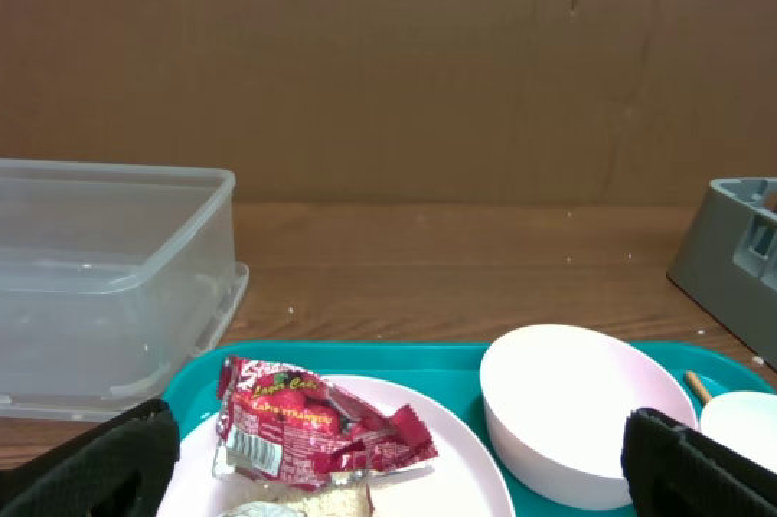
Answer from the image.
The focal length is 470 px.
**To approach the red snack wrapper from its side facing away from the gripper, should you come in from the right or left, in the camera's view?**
Left.

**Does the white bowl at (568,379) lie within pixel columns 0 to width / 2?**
No.

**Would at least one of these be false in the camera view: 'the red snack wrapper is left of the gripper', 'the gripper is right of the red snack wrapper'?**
No.

